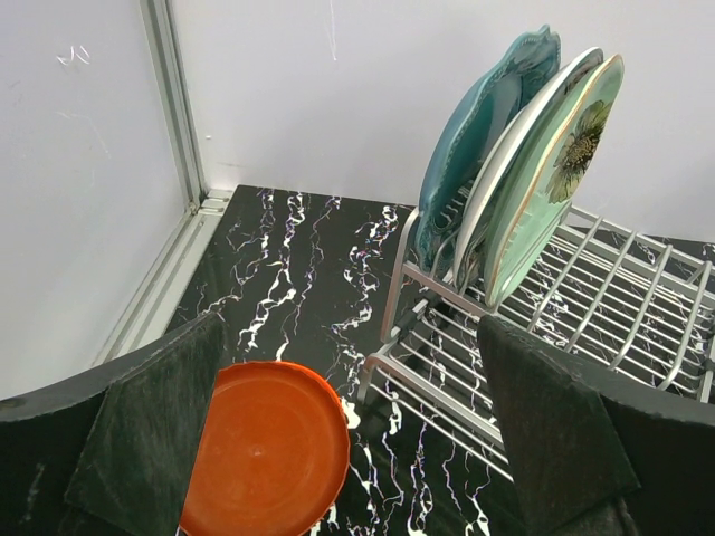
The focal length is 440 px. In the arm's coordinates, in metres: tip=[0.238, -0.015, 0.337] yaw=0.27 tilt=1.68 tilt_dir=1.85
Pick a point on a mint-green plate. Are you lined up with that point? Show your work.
Mint-green plate: pixel (537, 172)
Spot straight below the gripper: below the picture
Gap right in the picture ~ 0.103 m
Gap up in the picture ~ 0.125 m
Picture right, in the arm's axes = (cos(yaw), sin(yaw)) = (cos(0.27), sin(0.27)) = (0.964, 0.267)
Picture up, in the arm's axes = (-sin(yaw), cos(yaw)) = (-0.267, 0.964)
Move = gap right * picture right + gap up * picture up = 0.103 * (0.964, 0.267) + 0.125 * (-0.267, 0.964) = (0.066, 0.148) m
New position = tip + move = (0.238, -0.015) + (0.066, 0.148) = (0.304, 0.133) m
Distance to move = sqrt(0.066**2 + 0.148**2) = 0.162 m
Lined up (within 0.02 m)? 0.162 >= 0.02, so no
